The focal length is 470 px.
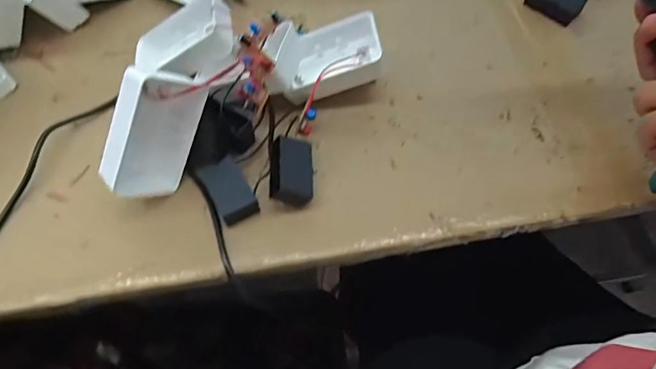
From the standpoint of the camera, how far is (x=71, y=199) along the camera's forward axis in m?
0.37

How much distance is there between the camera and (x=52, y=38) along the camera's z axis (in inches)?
17.52

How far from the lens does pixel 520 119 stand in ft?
1.32

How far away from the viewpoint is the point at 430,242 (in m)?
0.35

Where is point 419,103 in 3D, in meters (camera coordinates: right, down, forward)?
(0.081, -0.072, 0.412)

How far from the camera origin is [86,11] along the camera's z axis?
0.45 metres

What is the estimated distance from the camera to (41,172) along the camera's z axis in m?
0.37

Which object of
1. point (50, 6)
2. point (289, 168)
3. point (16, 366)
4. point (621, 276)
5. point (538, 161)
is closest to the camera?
point (289, 168)

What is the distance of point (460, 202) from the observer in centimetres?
38.3

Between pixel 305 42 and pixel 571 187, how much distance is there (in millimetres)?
254

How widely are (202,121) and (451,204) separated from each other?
20.9cm

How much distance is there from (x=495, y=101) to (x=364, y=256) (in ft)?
0.61

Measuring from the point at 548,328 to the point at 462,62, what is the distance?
0.32m

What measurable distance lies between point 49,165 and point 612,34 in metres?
0.52

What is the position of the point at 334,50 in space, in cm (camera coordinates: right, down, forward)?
(0.6, -12.1, 42.1)

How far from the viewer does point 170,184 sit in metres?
0.36

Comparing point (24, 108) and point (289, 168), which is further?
point (24, 108)

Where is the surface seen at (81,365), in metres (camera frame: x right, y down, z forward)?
(-0.289, 0.212, 0.545)

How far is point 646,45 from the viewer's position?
1.007 ft

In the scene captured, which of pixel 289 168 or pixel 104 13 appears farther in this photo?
pixel 104 13

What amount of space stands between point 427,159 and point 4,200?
1.094 ft

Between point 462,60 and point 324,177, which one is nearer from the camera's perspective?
point 324,177

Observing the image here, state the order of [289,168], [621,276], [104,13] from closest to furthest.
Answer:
1. [289,168]
2. [104,13]
3. [621,276]
